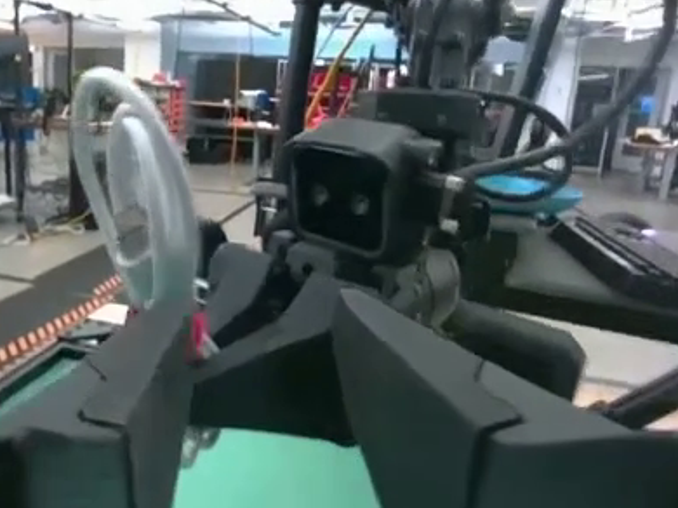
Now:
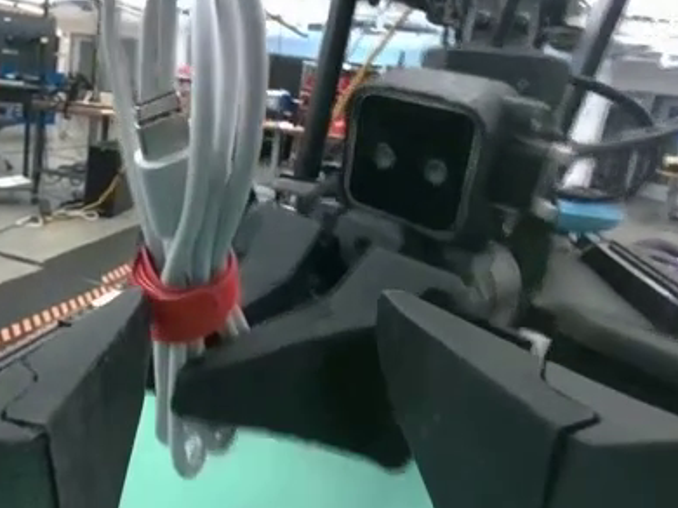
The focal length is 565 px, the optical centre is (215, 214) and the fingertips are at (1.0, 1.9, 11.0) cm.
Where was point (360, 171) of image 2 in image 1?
[304, 207]
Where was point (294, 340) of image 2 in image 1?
[251, 356]
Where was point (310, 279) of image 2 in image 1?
[269, 302]
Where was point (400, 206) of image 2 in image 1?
[338, 233]
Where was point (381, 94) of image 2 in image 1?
[308, 147]
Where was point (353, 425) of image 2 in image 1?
[310, 413]
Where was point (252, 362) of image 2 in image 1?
[222, 377]
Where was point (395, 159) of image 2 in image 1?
[329, 195]
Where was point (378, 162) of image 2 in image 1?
[316, 199]
